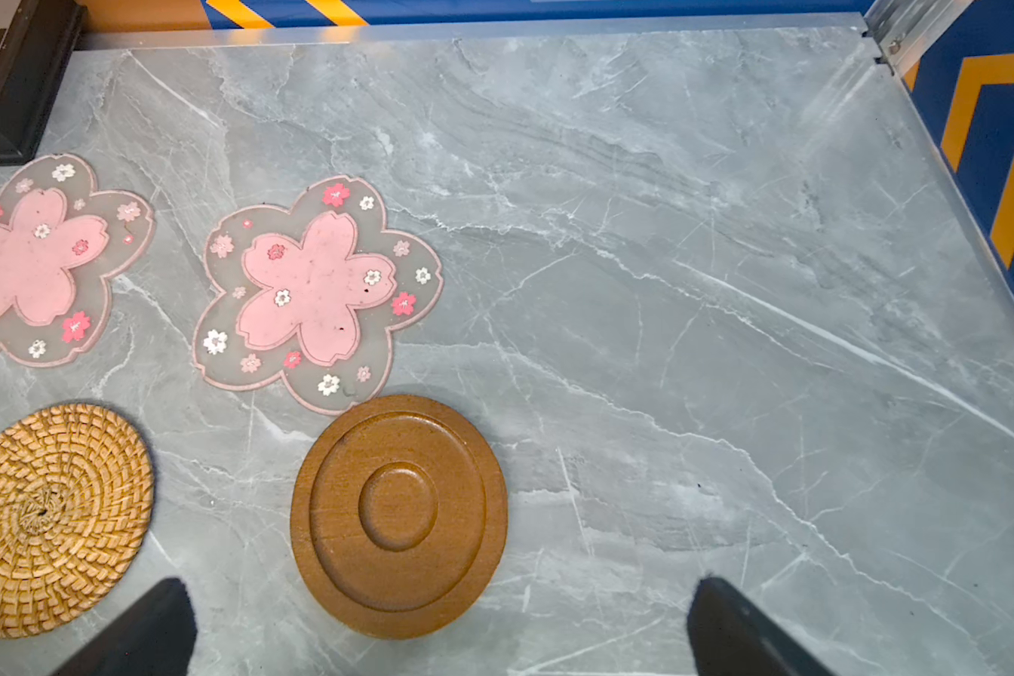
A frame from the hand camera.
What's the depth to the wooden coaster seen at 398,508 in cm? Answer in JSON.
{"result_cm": 26.3}
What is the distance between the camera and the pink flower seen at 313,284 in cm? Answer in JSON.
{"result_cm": 32.0}
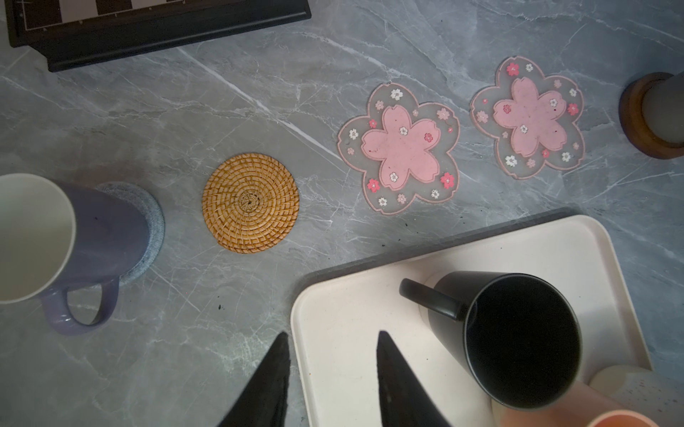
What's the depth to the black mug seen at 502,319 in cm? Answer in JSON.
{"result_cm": 23.1}
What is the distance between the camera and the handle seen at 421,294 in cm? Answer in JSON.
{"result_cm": 19.1}
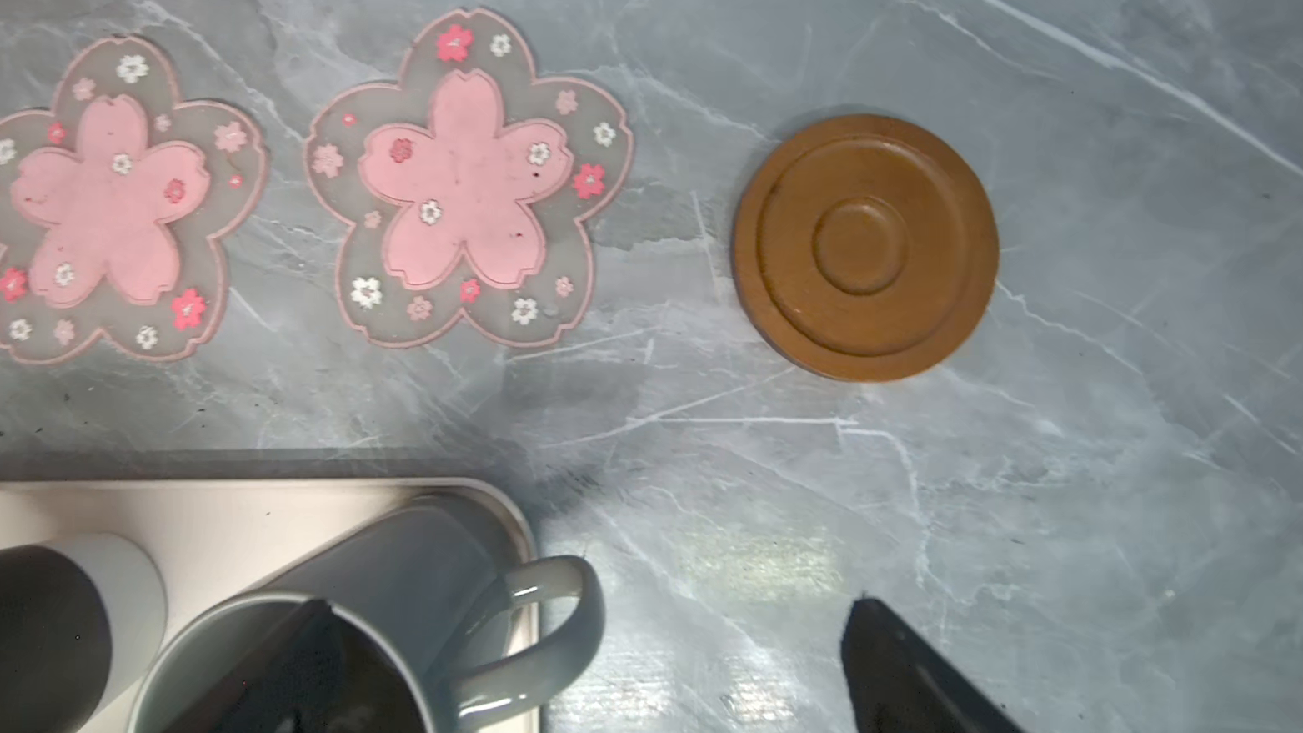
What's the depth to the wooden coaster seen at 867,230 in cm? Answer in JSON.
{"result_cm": 24.4}
